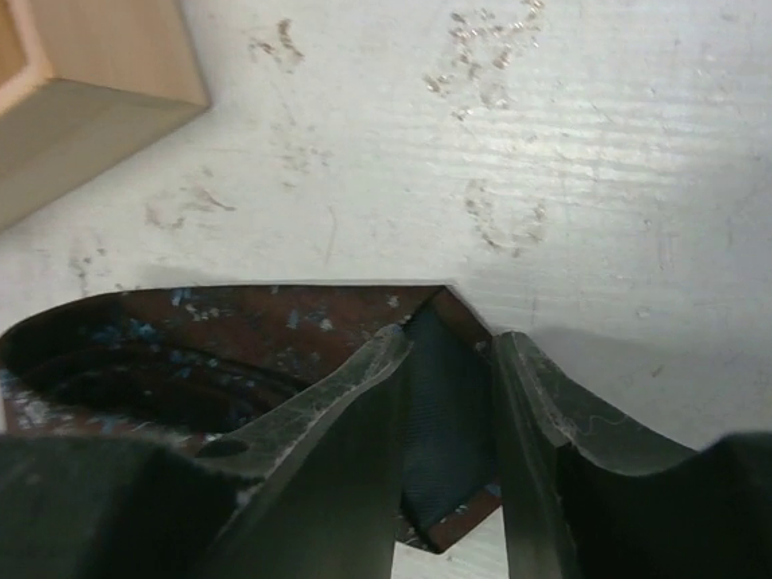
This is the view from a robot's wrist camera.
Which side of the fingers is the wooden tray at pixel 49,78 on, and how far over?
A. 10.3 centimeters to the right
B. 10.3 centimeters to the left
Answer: B. 10.3 centimeters to the left
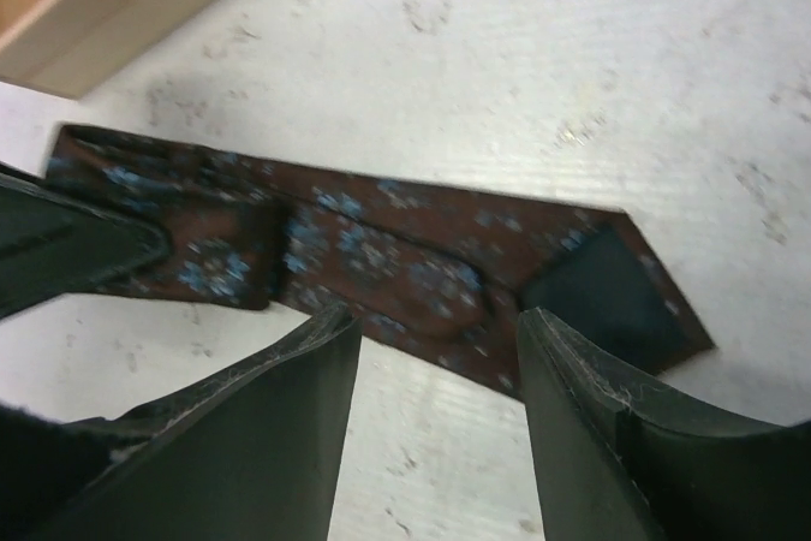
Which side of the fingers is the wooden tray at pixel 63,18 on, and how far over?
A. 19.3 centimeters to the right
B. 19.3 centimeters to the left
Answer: B. 19.3 centimeters to the left
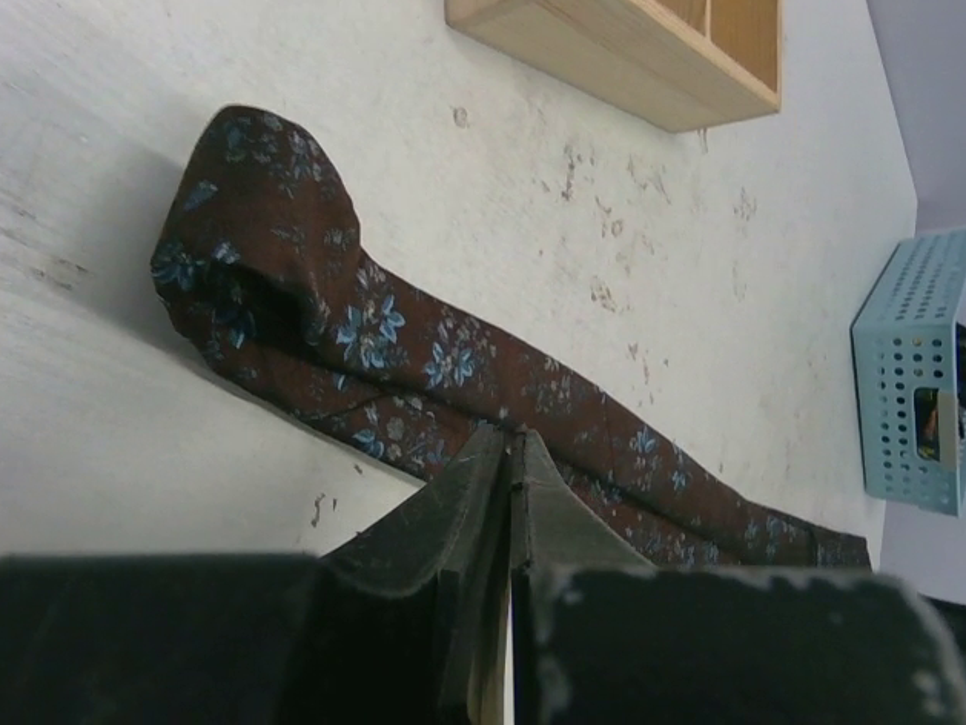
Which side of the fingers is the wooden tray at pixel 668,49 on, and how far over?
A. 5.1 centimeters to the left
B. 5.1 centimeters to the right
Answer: B. 5.1 centimeters to the right
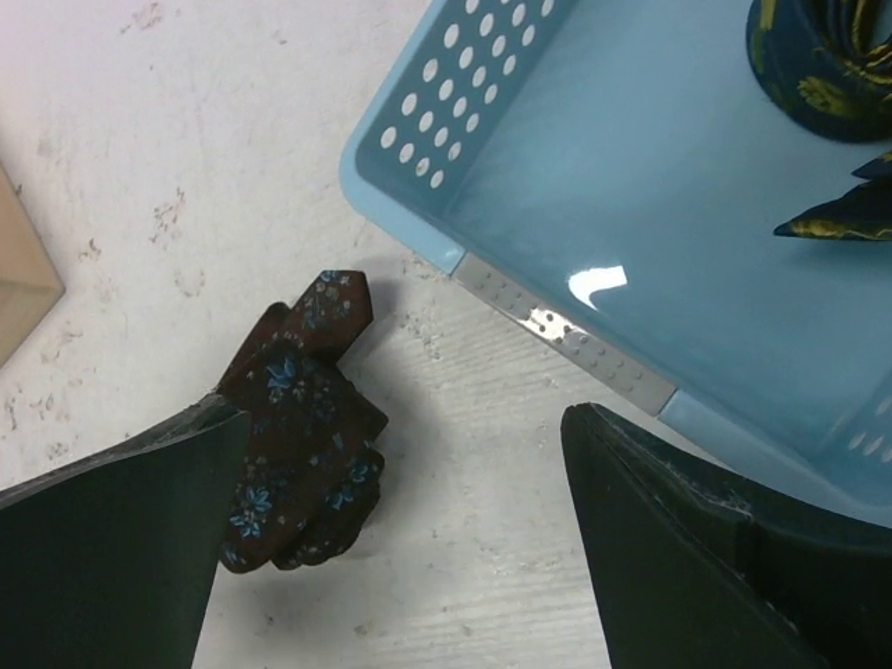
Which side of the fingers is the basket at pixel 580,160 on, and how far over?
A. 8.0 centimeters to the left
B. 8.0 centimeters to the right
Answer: B. 8.0 centimeters to the right
